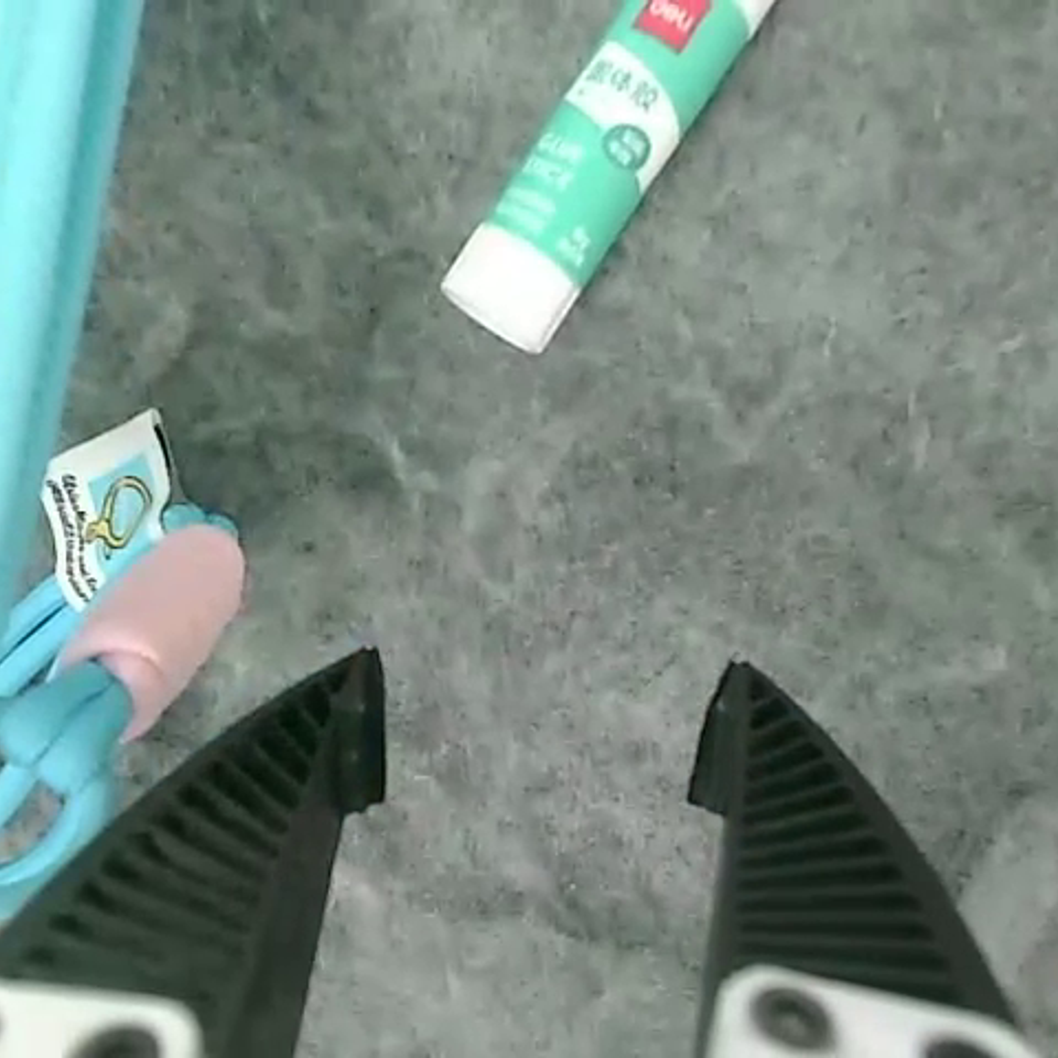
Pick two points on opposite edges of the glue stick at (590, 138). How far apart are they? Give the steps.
Physical size: about 1.9 cm
Opposite edges: (554, 114), (653, 180)
Size in pixels = sqrt((653 - 554)^2 + (180 - 114)^2) = 119 px
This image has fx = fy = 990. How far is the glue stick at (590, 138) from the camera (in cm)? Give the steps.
Distance from the camera = focal length * physical size / size in pixels = 990 * 1.9 / 119 = 15.8 cm
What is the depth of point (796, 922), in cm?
8.7
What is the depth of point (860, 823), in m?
0.100
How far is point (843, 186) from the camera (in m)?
0.176
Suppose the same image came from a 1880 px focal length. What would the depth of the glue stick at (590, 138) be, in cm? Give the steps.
Distance from the camera = focal length * physical size / size in pixels = 1880 * 1.9 / 119 = 30.0 cm
